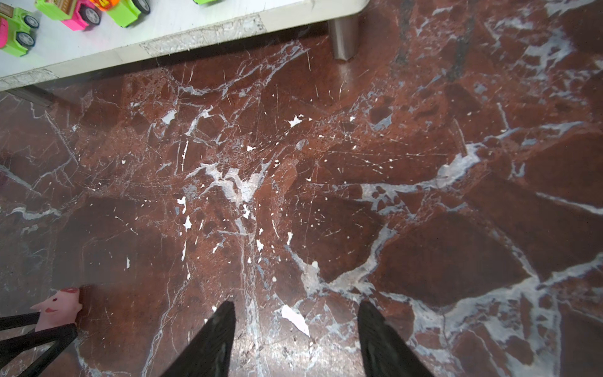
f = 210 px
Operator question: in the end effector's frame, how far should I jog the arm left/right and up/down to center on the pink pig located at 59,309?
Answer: 23.7 cm to the left, 11.2 cm down.
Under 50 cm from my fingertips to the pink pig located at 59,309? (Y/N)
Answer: Y.
